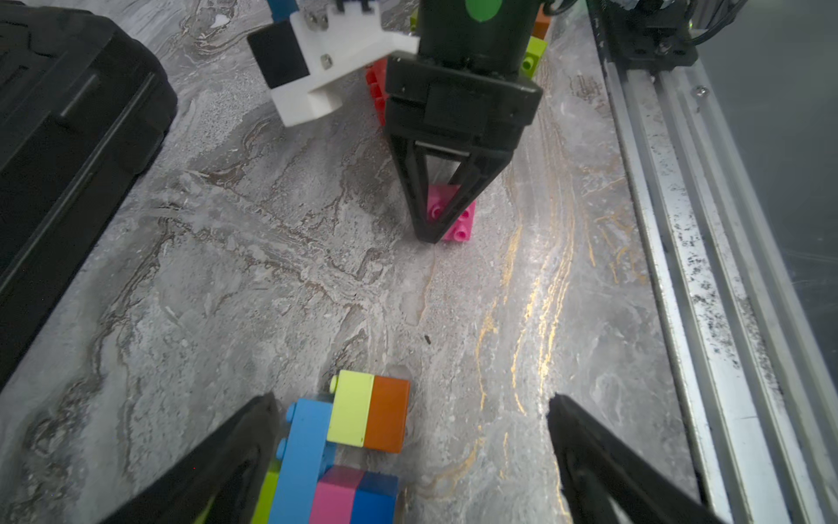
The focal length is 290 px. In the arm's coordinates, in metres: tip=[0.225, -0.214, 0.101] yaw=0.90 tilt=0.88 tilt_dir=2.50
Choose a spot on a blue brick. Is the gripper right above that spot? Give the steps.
Blue brick: at (373, 506)
Spot straight below the gripper: (418, 399)
Offset right in the image ≈ -0.020 m
Offset up in the image ≈ -0.042 m
Image right, in the arm's axes = (cos(yaw), sin(yaw)) = (cos(0.90), sin(0.90)) = (0.622, 0.783)
Image up, in the arm's axes = (-sin(yaw), cos(yaw)) = (-0.783, 0.622)
Move = offset right × image right + offset up × image up = -0.020 × (0.622, 0.783) + (-0.042) × (-0.783, 0.622) = (0.020, -0.042) m
Goal = tip + move = (0.225, -0.214) + (0.020, -0.042) = (0.245, -0.256) m
Distance to move = √(0.020² + (-0.042)²) = 0.047 m
Lined up (within 0.02 m)? 0.047 ≥ 0.02, so no
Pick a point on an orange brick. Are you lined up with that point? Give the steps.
Orange brick: at (391, 390)
Spot straight below the gripper: (418, 399)
Offset right in the image ≈ -0.014 m
Offset up in the image ≈ 0.006 m
Image right, in the arm's axes = (cos(yaw), sin(yaw)) = (cos(0.90), sin(0.90)) = (0.622, 0.783)
Image up, in the arm's axes = (-sin(yaw), cos(yaw)) = (-0.783, 0.622)
Move = offset right × image right + offset up × image up = -0.014 × (0.622, 0.783) + 0.006 × (-0.783, 0.622) = (-0.013, -0.007) m
Goal = tip + move = (0.225, -0.214) + (-0.013, -0.007) = (0.212, -0.221) m
Distance to move = √((-0.013)² + (-0.007)²) = 0.015 m
Lined up (within 0.02 m)? 0.015 < 0.02, so yes
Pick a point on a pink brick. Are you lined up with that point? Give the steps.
Pink brick: at (338, 483)
Spot straight below the gripper: (418, 399)
Offset right in the image ≈ -0.039 m
Offset up in the image ≈ -0.034 m
Image right, in the arm's axes = (cos(yaw), sin(yaw)) = (cos(0.90), sin(0.90)) = (0.622, 0.783)
Image up, in the arm's axes = (-sin(yaw), cos(yaw)) = (-0.783, 0.622)
Move = offset right × image right + offset up × image up = -0.039 × (0.622, 0.783) + (-0.034) × (-0.783, 0.622) = (0.002, -0.052) m
Goal = tip + move = (0.225, -0.214) + (0.002, -0.052) = (0.227, -0.266) m
Distance to move = √(0.002² + (-0.052)²) = 0.052 m
Lined up (within 0.02 m)? 0.052 ≥ 0.02, so no
